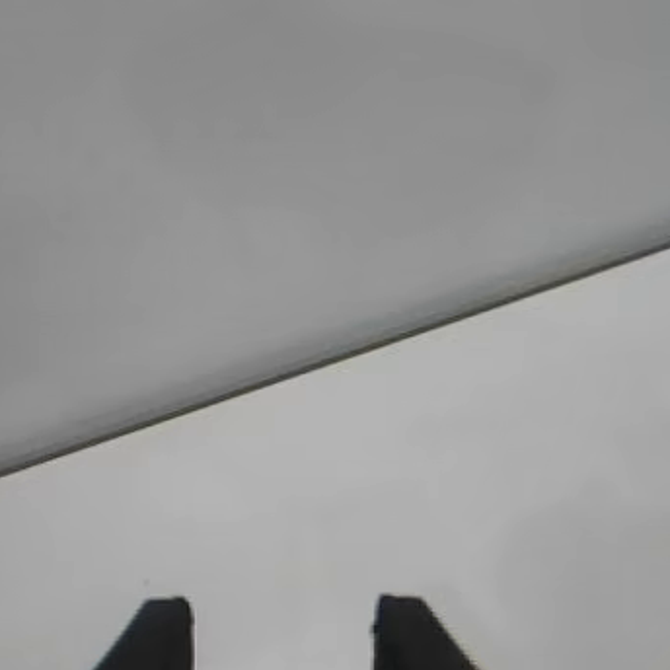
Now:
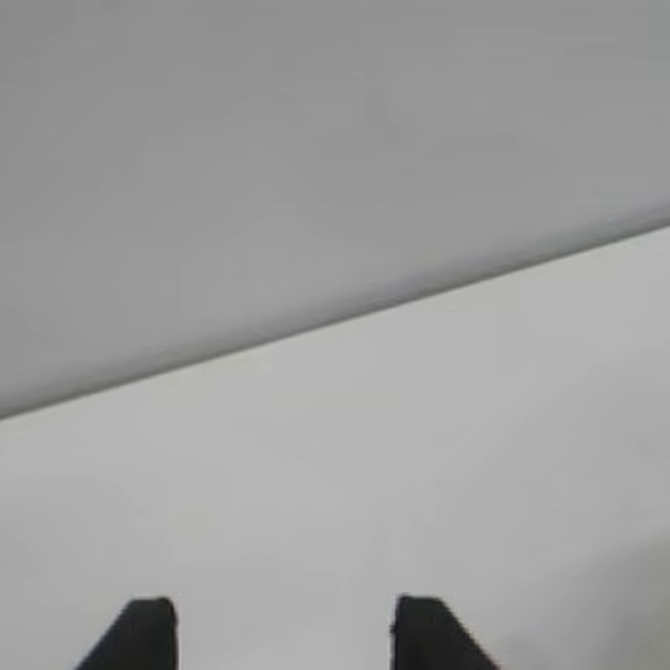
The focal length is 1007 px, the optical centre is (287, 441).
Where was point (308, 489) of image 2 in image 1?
hidden
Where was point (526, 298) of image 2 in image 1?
[442, 369]
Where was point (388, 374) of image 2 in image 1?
[269, 478]
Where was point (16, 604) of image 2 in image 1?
out of view
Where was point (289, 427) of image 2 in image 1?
[139, 557]
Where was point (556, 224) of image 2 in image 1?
[477, 269]
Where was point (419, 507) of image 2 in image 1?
[308, 666]
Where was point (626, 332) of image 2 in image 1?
[565, 412]
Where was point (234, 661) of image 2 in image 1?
out of view
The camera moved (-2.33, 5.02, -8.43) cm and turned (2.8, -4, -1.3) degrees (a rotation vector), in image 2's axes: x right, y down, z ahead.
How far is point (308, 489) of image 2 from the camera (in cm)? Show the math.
Same point in image 1: hidden, so can't triangulate
Depth by eye: about 35.0 cm
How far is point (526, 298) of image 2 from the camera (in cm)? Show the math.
Same point in image 1: (442, 369)
Lens distortion: small
Without the rotation = (442, 369) rotated by (-2.8, 4, 1.3) degrees = (516, 422)
Shift in y = 422 - 298 = 124 px
Pixels from centre = 422 - 441 = -19 px
Depth = (focal length * move down - pixels from centre * move ahead) / shift = (1007 * 5.02 - (-19) * (-8.43)) / 124 = (5055.14 - 160.17) / 124 = 4894.97 / 124 = 39.5 cm
